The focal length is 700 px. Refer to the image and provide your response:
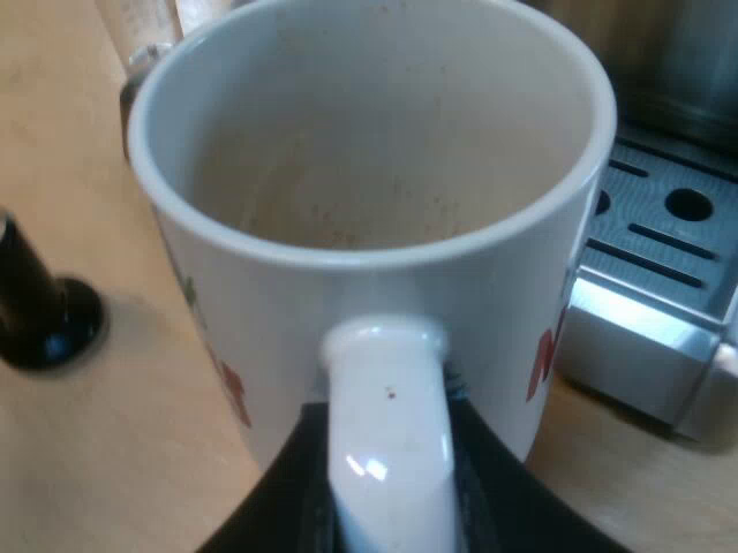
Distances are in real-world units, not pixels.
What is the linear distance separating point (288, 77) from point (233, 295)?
0.06m

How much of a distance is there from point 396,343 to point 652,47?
0.26 metres

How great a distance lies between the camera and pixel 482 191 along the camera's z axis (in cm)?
16.6

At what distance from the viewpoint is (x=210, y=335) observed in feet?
0.43

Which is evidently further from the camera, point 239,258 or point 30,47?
point 30,47

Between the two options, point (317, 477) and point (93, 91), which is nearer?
point (317, 477)

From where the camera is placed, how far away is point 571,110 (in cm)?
13.5

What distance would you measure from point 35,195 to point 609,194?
31.4 cm

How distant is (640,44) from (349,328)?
265 millimetres

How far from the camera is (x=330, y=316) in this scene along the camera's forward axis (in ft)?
0.35

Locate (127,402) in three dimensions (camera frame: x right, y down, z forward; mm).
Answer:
(-113, 51, 319)

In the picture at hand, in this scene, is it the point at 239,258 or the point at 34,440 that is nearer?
the point at 239,258

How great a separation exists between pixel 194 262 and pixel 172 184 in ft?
0.08

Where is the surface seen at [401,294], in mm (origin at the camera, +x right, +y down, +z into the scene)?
(3, 1, 103)

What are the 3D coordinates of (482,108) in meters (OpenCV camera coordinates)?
(0.023, -0.040, 0.155)

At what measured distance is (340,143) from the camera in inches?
6.61

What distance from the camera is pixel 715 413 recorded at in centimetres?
25.9

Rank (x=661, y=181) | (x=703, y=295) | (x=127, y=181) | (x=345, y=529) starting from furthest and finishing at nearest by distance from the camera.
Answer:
(x=127, y=181) → (x=661, y=181) → (x=703, y=295) → (x=345, y=529)

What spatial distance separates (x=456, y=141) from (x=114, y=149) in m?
0.33

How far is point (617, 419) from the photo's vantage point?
30.1 centimetres

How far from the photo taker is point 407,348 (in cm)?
10.4

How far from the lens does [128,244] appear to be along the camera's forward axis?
1.248 ft

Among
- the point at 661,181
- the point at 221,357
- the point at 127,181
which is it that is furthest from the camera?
the point at 127,181
